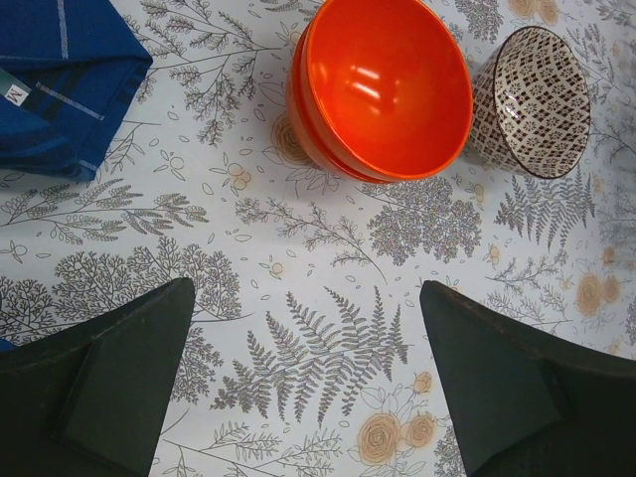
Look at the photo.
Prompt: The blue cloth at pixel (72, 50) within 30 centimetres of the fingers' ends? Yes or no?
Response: yes

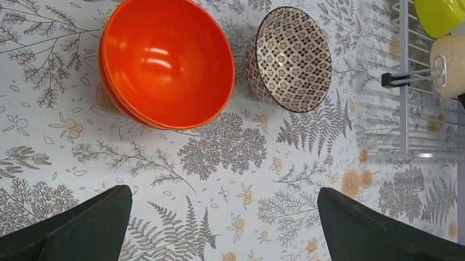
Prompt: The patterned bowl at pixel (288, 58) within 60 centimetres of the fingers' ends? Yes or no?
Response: yes

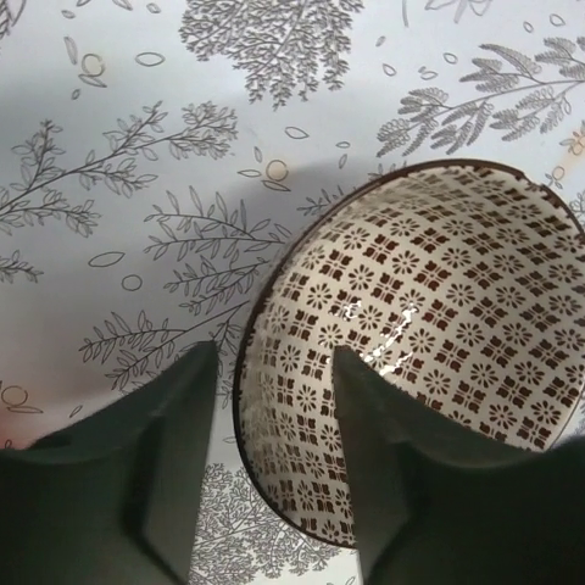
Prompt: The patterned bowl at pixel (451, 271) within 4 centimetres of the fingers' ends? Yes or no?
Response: no

